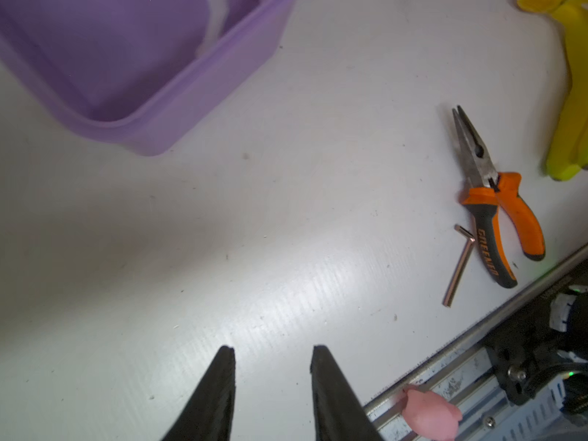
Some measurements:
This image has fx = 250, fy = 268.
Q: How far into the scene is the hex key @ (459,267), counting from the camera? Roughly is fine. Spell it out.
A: ten inches
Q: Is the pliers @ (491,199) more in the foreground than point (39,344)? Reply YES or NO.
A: NO
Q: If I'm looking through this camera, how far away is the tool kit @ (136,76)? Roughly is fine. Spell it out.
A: six inches
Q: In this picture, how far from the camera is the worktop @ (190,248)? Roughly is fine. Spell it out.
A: seven inches
